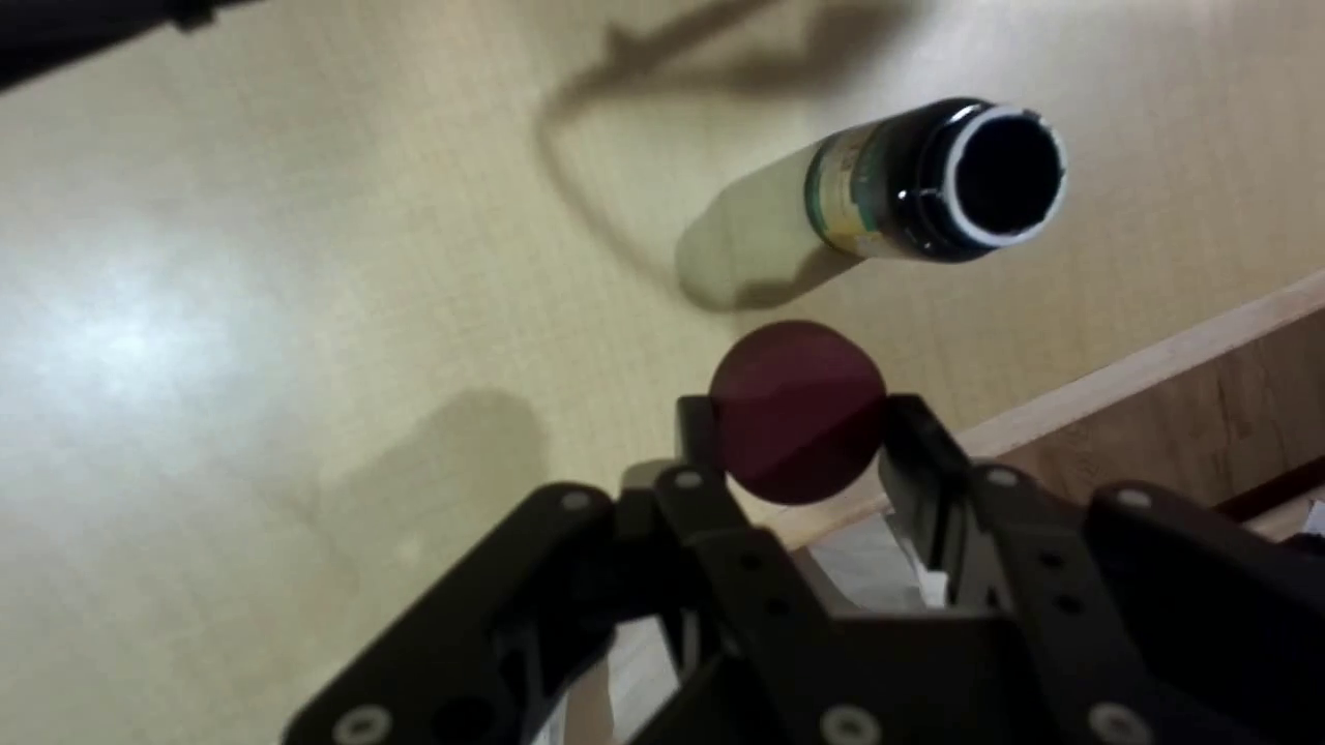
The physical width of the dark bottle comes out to 4.6 centimeters.
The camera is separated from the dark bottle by 19.8 centimeters.
